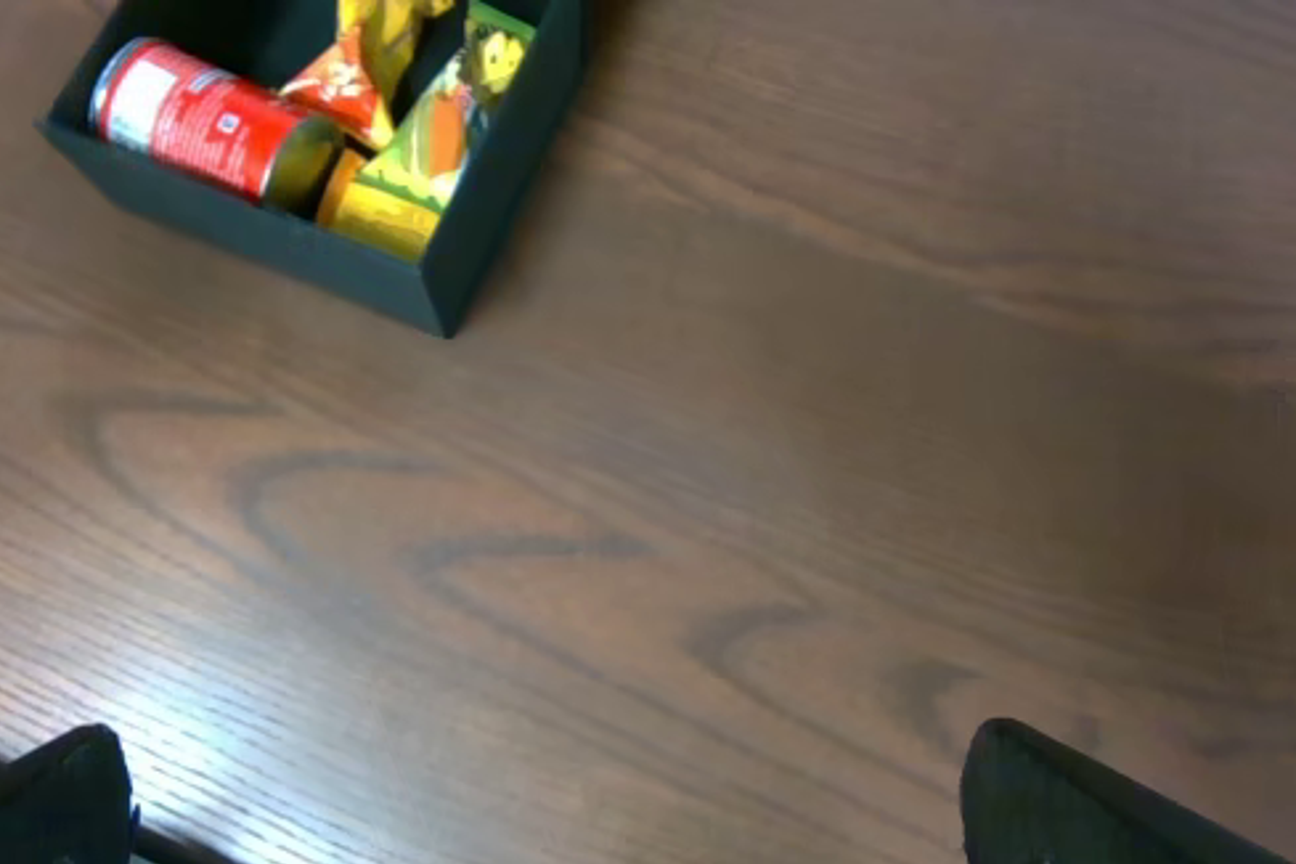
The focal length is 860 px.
Q1. Check whether the width of the red can is under 2 cm. Return JSON.
A1. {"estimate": false}

Q2. Estimate the camera's range to the red can. Answer in cm. Return JSON.
A2. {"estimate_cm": 39.5}

Q3. Check the length of the red can. Answer in cm. Return JSON.
A3. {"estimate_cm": 11.1}

